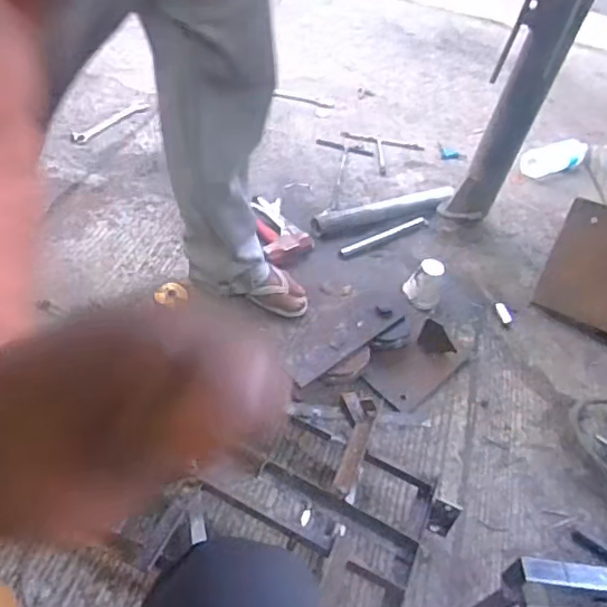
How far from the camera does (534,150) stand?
1.90 m

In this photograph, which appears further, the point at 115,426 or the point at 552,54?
the point at 552,54

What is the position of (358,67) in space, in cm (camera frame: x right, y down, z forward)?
(18.6, -82.4, 213.7)

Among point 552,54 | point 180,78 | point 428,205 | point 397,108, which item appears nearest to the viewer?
point 180,78

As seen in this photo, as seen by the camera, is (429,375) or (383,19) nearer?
(429,375)

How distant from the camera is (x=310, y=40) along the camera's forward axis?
2202 mm

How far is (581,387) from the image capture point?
1342mm

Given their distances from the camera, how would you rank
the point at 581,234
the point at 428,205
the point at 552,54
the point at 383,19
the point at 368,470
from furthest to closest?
the point at 383,19 → the point at 428,205 → the point at 581,234 → the point at 552,54 → the point at 368,470

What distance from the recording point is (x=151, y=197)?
1497 millimetres

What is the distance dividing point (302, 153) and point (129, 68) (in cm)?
72.3

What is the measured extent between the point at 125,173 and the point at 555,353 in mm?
1089

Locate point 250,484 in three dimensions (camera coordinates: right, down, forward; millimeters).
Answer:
(-87, 286, 1007)

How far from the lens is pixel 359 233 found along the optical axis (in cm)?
149.8

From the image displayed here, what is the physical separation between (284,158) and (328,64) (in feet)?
1.91

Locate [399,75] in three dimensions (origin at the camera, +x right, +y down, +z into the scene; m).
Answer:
(0.329, -0.796, 2.144)

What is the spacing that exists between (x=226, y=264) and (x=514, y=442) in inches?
24.92

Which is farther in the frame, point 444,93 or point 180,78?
point 444,93

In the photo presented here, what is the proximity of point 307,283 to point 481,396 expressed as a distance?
42.4cm

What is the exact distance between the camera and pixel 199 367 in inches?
43.58

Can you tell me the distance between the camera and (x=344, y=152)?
177.1 cm

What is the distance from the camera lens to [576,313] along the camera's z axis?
1439 mm

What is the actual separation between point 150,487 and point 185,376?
19.4cm

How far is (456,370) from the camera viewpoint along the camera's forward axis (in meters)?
1.28
